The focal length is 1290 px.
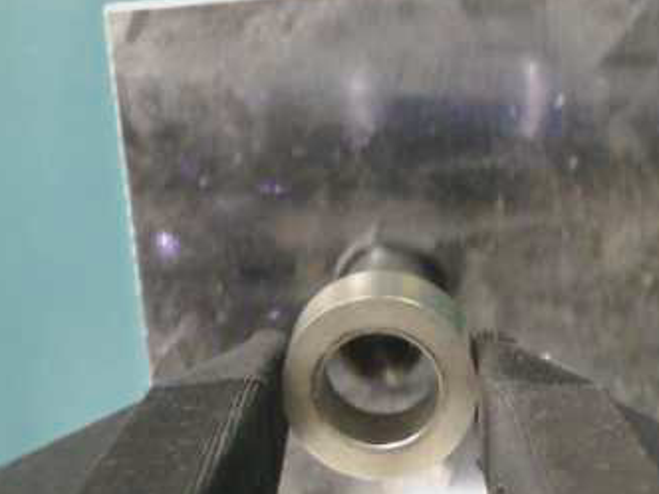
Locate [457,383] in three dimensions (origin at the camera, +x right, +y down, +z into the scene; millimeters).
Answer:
(16, 17, 157)

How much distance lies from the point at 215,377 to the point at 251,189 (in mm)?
89

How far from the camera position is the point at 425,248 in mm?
217

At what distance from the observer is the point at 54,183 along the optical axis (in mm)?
247

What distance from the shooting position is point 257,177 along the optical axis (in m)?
0.22

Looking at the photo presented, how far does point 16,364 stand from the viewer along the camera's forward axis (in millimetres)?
251

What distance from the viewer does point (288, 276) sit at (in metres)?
0.22

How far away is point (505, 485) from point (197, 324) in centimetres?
10.1

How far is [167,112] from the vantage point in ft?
0.72

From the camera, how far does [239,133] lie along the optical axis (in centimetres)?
21.8

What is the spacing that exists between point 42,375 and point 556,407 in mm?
152

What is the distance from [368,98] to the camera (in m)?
0.21

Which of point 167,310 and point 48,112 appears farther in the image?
point 48,112

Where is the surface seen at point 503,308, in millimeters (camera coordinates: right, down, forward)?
(29, 10, 218)

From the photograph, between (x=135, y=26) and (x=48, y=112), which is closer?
(x=135, y=26)

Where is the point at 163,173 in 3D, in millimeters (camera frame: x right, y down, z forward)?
(-28, -12, 220)

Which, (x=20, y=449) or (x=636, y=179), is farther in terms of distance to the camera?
(x=20, y=449)

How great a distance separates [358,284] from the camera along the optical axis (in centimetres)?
15.9

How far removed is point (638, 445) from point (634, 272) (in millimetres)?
111

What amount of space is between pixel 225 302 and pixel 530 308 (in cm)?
5.2

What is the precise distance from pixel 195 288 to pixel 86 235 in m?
0.04
